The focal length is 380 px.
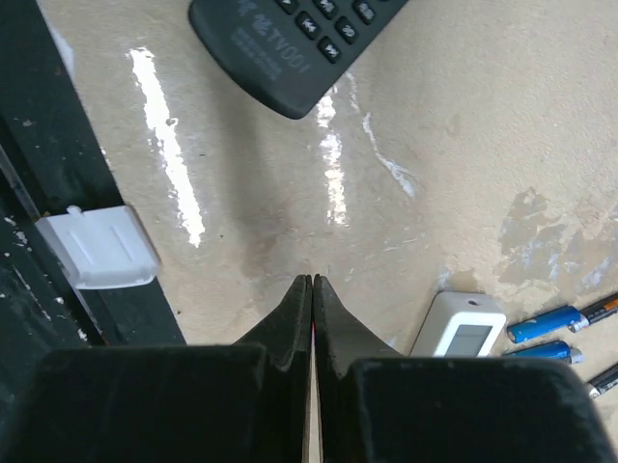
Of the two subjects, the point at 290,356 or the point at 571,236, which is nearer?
the point at 290,356

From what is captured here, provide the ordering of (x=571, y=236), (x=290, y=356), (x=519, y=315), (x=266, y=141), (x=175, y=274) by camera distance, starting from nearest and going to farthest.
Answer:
(x=290, y=356) → (x=266, y=141) → (x=175, y=274) → (x=571, y=236) → (x=519, y=315)

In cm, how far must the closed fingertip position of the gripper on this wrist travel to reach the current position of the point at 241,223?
4.3

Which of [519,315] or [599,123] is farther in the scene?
[519,315]

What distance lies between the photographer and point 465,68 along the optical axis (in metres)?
0.15

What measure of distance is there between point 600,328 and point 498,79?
0.642ft

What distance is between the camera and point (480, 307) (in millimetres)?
201

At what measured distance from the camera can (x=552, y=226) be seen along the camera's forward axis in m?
0.20

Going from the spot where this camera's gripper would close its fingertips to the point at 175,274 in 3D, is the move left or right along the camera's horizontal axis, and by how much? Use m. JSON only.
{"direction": "left", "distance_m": 0.063}

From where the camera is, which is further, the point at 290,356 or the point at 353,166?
the point at 353,166

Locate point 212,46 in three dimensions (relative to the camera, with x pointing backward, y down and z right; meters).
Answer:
(-0.112, -0.057, -0.031)

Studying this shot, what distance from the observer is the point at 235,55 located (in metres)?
0.11

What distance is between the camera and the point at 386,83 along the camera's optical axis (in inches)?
5.92

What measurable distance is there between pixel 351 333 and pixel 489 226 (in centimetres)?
13.6

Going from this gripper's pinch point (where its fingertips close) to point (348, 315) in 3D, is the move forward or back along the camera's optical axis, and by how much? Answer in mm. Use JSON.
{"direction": "back", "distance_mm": 49}

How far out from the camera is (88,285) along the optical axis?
17.2 cm

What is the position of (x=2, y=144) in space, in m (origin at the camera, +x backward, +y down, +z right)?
(-0.149, -0.037, -0.125)

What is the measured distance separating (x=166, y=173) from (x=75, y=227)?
4.9cm

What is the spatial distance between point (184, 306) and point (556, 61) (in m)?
0.20

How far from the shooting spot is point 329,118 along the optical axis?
0.15 m

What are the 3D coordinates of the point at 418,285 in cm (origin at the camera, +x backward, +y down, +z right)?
(-20.3, 2.6, 5.5)

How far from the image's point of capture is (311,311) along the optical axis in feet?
0.35

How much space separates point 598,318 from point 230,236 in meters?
0.23

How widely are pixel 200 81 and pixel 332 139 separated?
0.06 m

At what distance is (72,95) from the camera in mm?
146

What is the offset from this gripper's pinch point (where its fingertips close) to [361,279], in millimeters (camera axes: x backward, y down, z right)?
(-45, 4, 24)

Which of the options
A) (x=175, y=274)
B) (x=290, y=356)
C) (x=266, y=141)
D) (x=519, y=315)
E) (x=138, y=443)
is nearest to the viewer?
(x=138, y=443)
